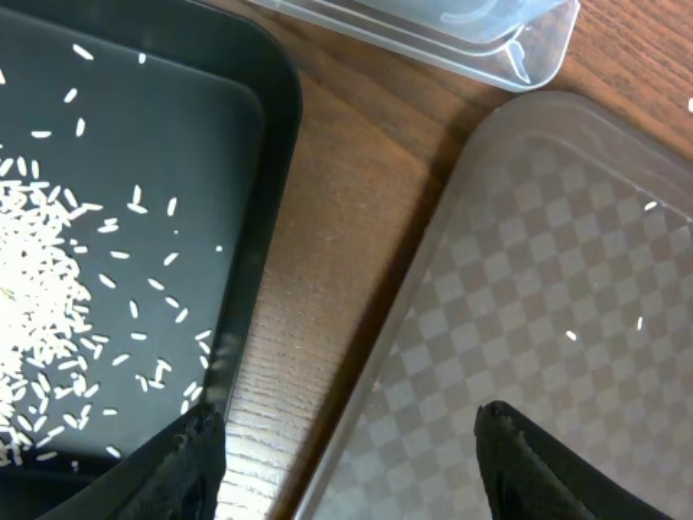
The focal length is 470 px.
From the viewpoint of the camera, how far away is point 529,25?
204 mm

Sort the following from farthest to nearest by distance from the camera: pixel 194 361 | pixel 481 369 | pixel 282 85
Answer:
pixel 481 369 > pixel 194 361 > pixel 282 85

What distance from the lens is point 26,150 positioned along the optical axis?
6.62 inches

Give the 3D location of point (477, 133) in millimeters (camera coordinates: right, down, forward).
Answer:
(56, -54, 202)

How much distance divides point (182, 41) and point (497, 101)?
0.13 m

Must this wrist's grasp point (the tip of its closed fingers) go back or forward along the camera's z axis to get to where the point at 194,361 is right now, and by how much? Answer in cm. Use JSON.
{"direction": "forward", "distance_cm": 9.4}

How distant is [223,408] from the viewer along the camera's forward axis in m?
0.19

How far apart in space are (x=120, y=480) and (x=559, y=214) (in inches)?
8.22

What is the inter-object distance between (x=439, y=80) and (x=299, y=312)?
117 millimetres

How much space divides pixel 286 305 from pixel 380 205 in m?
0.06

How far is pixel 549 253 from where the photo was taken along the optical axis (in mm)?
219

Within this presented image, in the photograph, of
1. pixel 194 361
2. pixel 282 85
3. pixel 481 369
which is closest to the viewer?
pixel 282 85

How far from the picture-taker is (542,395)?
227 millimetres

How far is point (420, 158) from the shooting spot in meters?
0.20

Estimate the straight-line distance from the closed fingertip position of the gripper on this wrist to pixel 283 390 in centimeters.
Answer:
11.3

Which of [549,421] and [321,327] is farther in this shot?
[549,421]

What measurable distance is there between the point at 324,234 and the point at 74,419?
12.2 cm

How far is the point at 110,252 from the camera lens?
0.583ft

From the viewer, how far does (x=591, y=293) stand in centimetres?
22.6

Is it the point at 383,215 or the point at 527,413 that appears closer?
the point at 383,215

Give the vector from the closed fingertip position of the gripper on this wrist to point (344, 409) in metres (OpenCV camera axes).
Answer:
(0.000, 0.033, 0.114)

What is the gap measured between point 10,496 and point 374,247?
0.17 meters

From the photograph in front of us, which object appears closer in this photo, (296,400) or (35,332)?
(35,332)

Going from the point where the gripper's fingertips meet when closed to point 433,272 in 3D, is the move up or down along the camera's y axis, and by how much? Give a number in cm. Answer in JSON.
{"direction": "up", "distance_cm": 2.8}

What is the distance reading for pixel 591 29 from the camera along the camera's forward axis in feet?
0.70

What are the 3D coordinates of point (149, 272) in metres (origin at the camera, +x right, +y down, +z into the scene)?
(-0.076, 0.005, 0.182)

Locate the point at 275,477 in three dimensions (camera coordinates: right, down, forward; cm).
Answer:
(-3.1, 9.6, 20.6)
